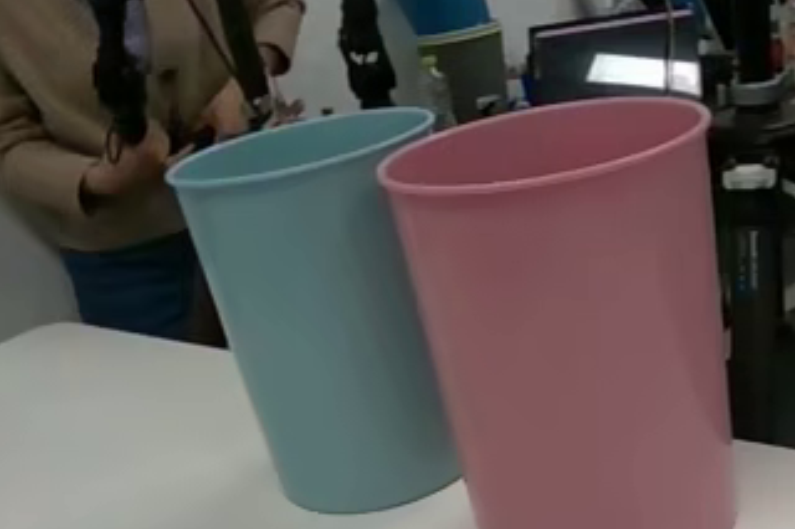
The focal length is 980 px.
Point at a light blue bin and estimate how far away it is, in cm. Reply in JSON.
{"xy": [314, 304], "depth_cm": 55.0}
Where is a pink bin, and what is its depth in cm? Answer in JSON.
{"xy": [572, 343], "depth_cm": 43.8}
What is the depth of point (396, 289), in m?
0.563
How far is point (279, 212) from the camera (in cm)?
52.5
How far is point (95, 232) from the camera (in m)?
1.440
